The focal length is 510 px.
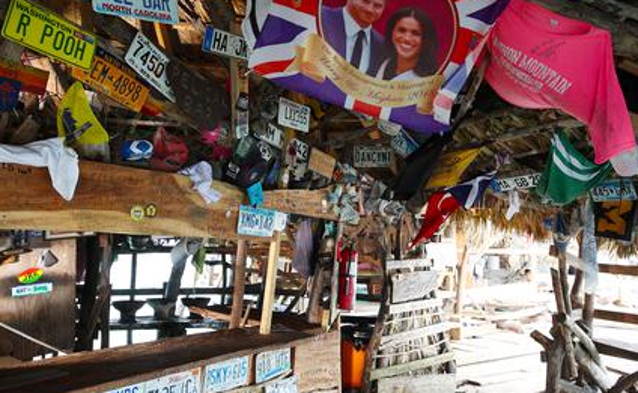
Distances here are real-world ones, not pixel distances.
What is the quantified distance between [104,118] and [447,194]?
5.80 m

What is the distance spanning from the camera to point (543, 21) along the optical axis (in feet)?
10.2

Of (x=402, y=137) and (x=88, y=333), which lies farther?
(x=88, y=333)

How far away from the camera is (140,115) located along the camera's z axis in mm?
5302

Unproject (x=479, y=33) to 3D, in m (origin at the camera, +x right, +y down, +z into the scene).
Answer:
(1.01, -1.02, 3.10)

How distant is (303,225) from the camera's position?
8.50 metres

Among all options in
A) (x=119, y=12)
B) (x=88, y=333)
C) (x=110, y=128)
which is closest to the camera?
(x=119, y=12)

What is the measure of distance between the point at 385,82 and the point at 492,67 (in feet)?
3.08

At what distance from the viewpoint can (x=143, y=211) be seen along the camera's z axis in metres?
4.44

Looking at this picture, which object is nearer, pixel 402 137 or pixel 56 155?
pixel 56 155

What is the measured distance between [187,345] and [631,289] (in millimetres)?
24887

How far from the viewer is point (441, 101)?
3.38 metres

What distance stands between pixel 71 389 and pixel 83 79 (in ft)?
7.60

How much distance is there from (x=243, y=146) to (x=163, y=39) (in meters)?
1.25

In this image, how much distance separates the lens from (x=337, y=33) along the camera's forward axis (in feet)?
10.1

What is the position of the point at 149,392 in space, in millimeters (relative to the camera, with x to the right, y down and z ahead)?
(-1440, 1662, 4516)

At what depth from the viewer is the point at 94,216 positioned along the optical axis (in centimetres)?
415

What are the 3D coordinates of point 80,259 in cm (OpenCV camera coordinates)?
(-407, 106, 896)

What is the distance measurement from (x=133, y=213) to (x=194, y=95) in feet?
3.68

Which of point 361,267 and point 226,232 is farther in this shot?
point 361,267

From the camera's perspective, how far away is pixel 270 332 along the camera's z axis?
244 inches

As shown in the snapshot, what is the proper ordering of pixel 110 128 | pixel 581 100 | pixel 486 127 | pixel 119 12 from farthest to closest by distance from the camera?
pixel 486 127 → pixel 110 128 → pixel 581 100 → pixel 119 12

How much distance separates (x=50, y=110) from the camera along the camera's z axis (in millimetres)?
4138
